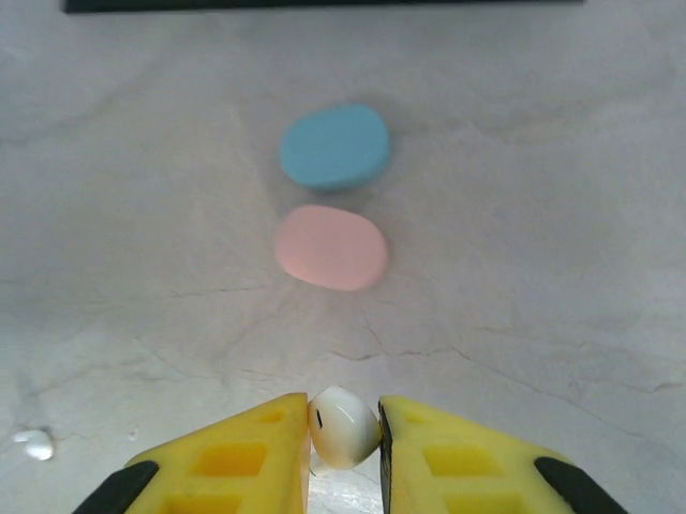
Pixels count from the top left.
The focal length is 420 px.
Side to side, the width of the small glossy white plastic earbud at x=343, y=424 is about 14 millimeters.
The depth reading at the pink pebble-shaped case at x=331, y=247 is 216 millimeters.
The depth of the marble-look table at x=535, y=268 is 211 millimeters.
